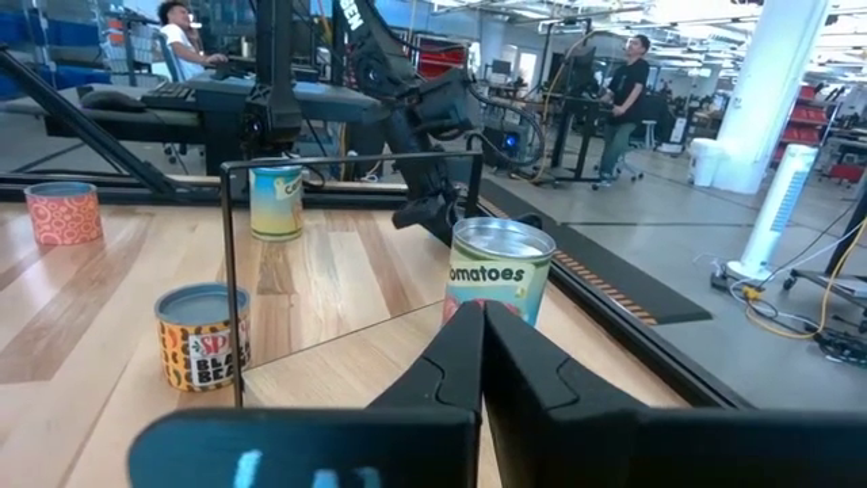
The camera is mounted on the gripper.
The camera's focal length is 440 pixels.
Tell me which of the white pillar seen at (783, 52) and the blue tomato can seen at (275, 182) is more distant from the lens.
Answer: white pillar
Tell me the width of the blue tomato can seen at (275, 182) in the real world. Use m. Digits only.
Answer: 0.06
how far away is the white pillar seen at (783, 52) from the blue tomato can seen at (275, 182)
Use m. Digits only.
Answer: 5.47
